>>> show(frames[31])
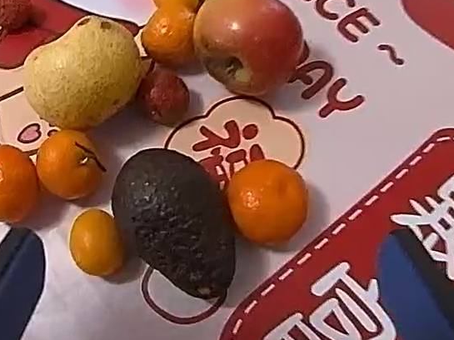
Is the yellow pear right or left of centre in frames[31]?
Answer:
Left
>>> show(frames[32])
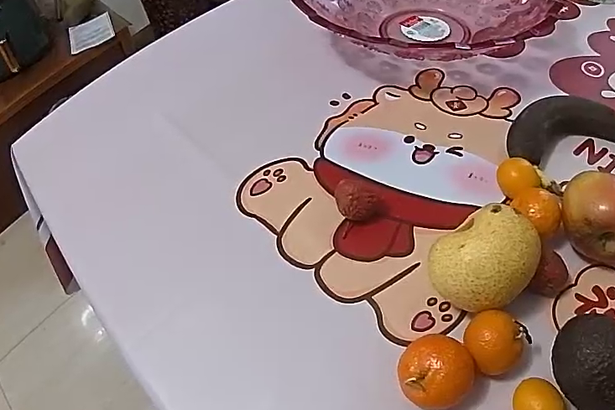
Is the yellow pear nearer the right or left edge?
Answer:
Right
